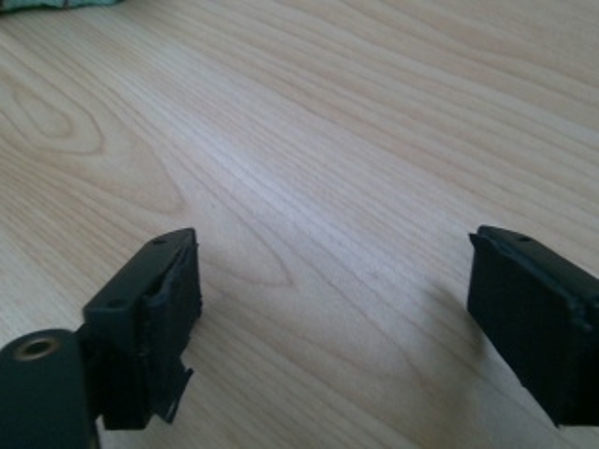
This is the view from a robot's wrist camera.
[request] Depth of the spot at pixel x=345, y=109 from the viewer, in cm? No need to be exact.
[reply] About 14 cm.
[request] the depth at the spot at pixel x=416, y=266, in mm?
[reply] The spot at pixel x=416, y=266 sits about 118 mm away.
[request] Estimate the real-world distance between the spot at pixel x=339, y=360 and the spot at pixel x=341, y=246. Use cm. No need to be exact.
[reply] roughly 3 cm
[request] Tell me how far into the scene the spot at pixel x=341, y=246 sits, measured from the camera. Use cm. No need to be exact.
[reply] Around 12 cm.
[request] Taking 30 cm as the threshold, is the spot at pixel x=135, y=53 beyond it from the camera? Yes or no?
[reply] no
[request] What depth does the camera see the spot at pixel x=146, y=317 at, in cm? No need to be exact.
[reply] Looks like 7 cm.
